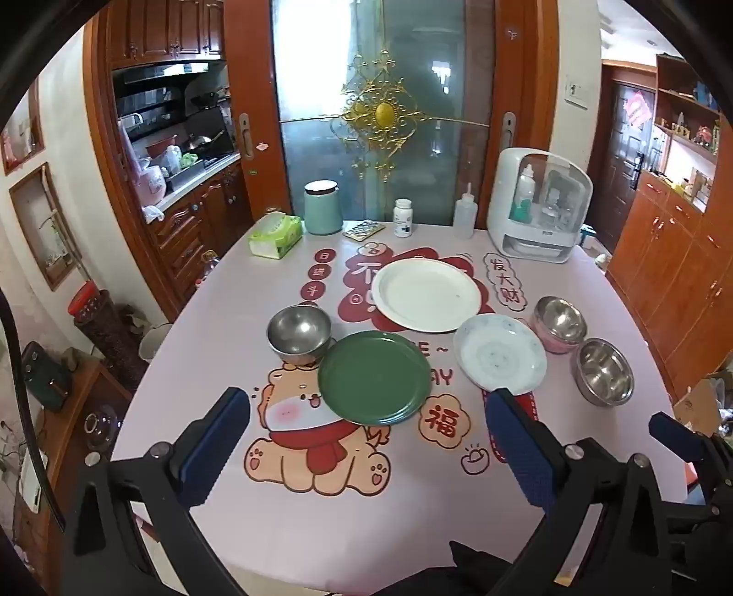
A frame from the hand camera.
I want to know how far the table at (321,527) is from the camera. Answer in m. 0.28 meters
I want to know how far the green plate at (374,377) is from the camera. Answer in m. 0.44 meters
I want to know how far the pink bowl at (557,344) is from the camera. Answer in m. 0.41 meters
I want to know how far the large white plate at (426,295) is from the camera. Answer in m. 0.58 meters
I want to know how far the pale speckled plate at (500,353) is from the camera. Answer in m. 0.46 meters
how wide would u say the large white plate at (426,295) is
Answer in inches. 9 inches
